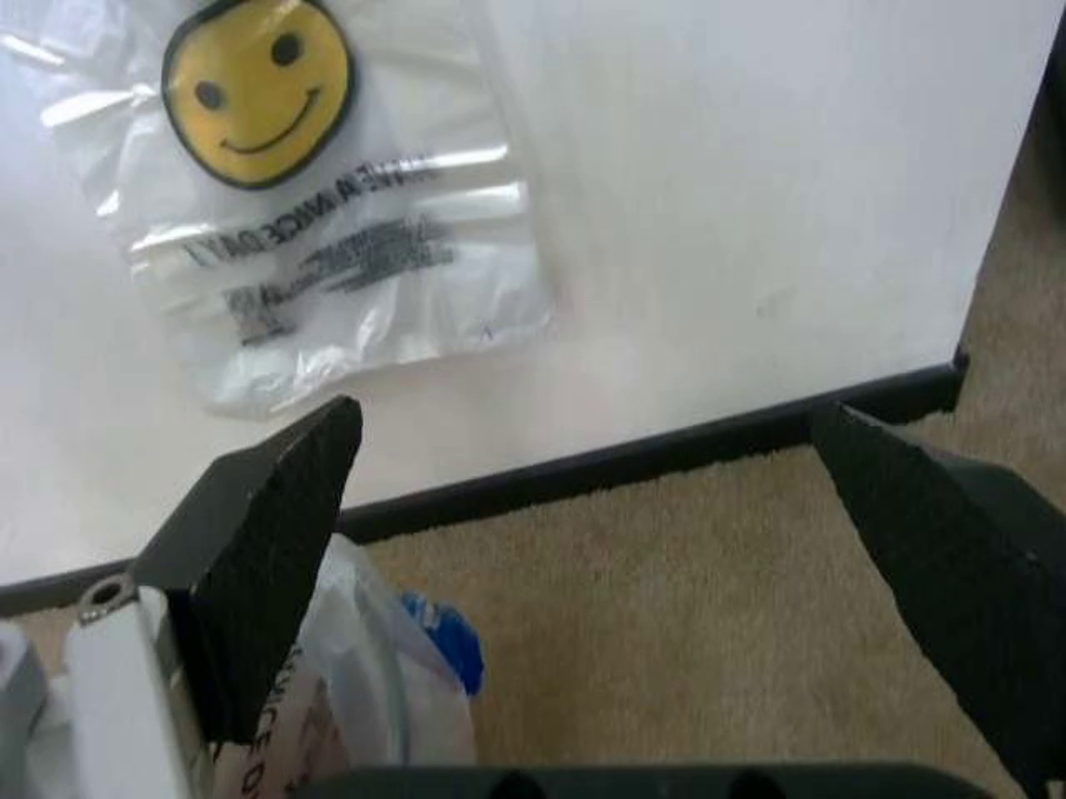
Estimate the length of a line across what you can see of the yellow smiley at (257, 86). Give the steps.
Physical size ≈ 12.2 cm
Opposite edges: (178, 134), (342, 35)
Size in pixels = √((342 − 178)² + (134 − 35)²) = 192 px
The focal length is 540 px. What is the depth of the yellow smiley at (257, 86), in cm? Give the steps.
Depth = focal length × physical size / size in pixels = 540 × 12.2 / 192 = 34.3 cm
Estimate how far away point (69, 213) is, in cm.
41.9
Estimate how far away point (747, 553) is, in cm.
52.6
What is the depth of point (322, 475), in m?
0.104
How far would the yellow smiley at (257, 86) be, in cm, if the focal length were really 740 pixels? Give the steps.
Depth = focal length × physical size / size in pixels = 740 × 12.2 / 192 = 47.0 cm
